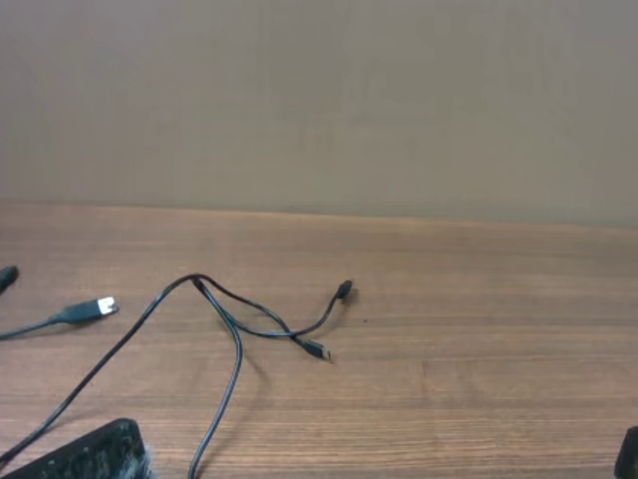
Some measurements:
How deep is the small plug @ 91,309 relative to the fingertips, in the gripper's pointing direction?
approx. 27.6 cm
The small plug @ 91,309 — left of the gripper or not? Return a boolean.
true
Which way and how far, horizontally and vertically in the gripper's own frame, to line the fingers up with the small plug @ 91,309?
left 24.3 cm, down 13.1 cm
